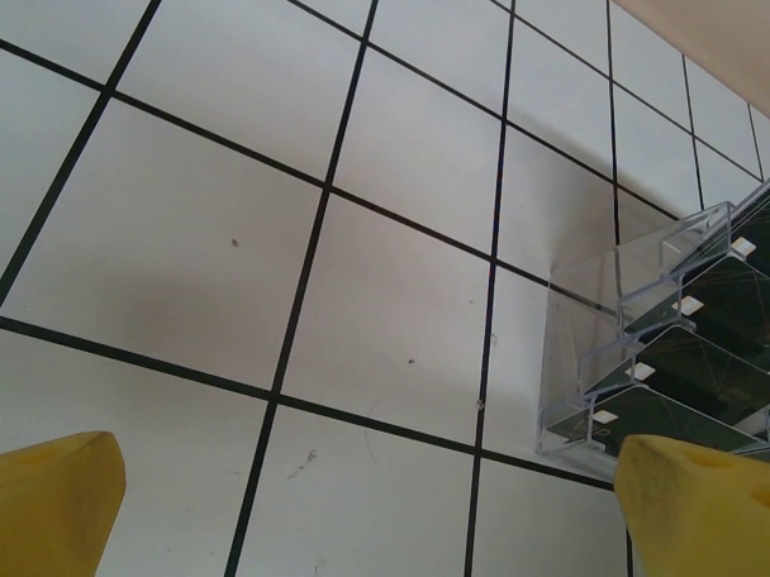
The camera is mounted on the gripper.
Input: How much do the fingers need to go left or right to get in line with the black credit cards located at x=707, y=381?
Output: 15.8 cm to the right
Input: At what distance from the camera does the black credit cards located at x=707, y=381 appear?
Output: ~23.0 cm
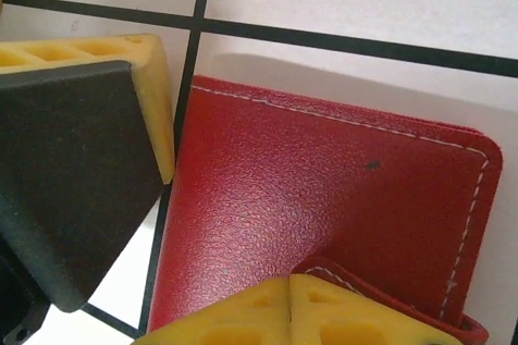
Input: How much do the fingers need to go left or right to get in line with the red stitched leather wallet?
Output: 0.8 cm to the right
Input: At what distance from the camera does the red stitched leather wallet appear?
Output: ~10.2 cm
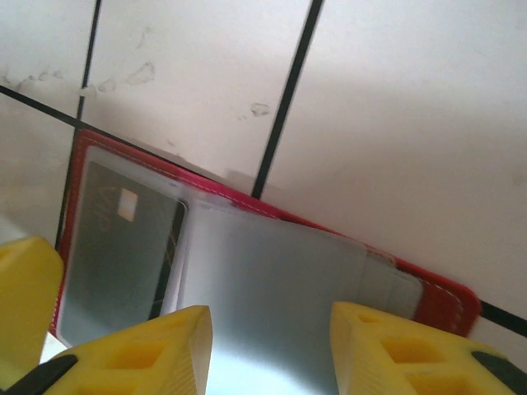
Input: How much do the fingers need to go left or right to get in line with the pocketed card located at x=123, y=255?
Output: 5.7 cm to the left
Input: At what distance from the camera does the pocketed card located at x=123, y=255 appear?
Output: ~12.7 cm
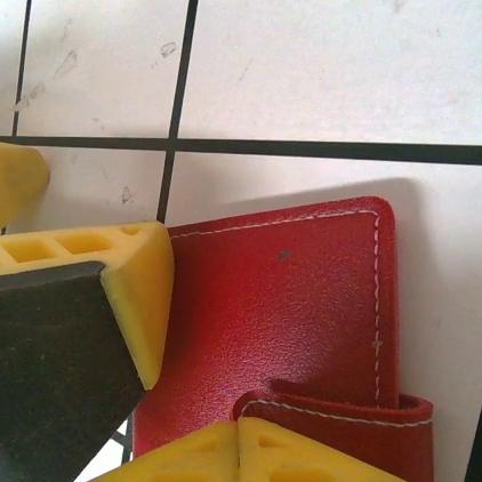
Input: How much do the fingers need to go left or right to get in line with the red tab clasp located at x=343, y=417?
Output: 2.1 cm to the right
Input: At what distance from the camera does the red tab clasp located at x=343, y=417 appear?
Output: ~8.9 cm
